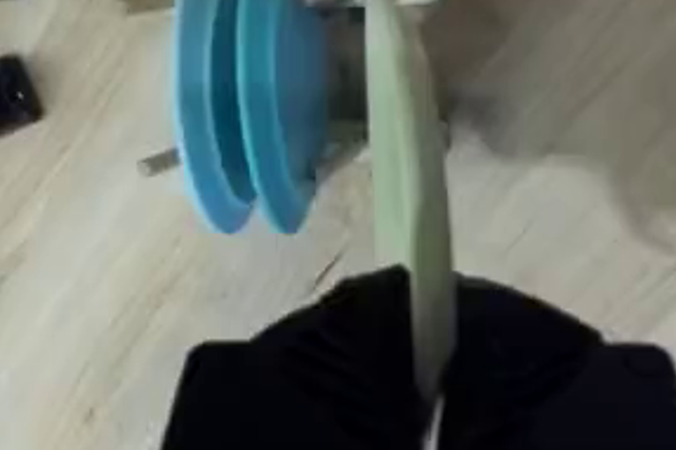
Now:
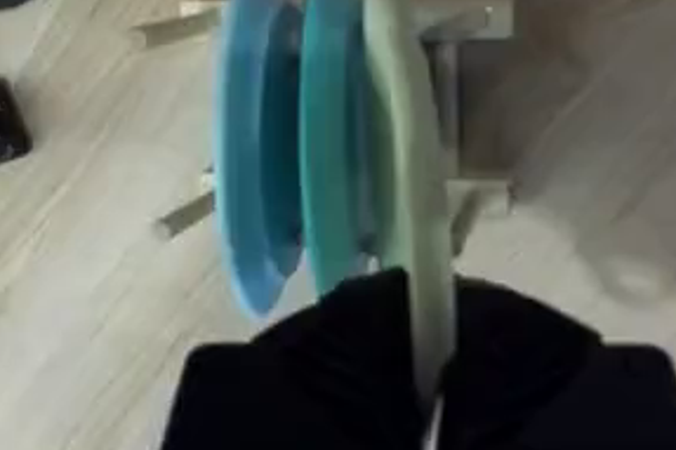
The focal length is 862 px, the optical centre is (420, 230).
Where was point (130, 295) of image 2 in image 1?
[130, 242]
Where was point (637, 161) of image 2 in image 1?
[552, 107]
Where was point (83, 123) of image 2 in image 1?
[86, 92]
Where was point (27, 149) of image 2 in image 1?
[39, 115]
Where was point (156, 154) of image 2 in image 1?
[148, 116]
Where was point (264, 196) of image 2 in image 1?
[213, 124]
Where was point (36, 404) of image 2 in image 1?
[52, 342]
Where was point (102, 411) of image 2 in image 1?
[109, 347]
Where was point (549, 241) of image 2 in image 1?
[482, 181]
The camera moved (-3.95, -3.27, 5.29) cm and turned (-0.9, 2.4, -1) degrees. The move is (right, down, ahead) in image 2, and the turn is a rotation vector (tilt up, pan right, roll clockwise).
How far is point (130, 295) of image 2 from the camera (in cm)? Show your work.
Match in image 1: (130, 242)
Lens distortion: small
Without the rotation = (130, 242) rotated by (0.9, -2.4, 1) degrees = (89, 223)
Parallax in y = 223 − 295 = -72 px
Pixels from centre = 223 − 230 = -7 px
Depth = (focal length × move down − pixels from centre × move ahead) / parallax = (862 × (-3.27) − (-7) × 5.29) / (-72) = (-2818.74 − (-37.03)) / (-72) = -2781.71 / (-72) = 38.6 cm
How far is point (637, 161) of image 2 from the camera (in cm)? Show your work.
Match in image 1: (552, 107)
Lens distortion: small
Without the rotation = (552, 107) rotated by (0.9, -2.4, 1) degrees = (518, 96)
Parallax in x = 518 − 637 = -119 px
Pixels from centre = 518 − 420 = 98 px
Depth = (focal length × move right − pixels from centre × move ahead) / parallax = (862 × (-3.95) − 98 × 5.29) / (-119) = (-3404.9 − 518.42) / (-119) = -3923.32 / (-119) = 33.0 cm
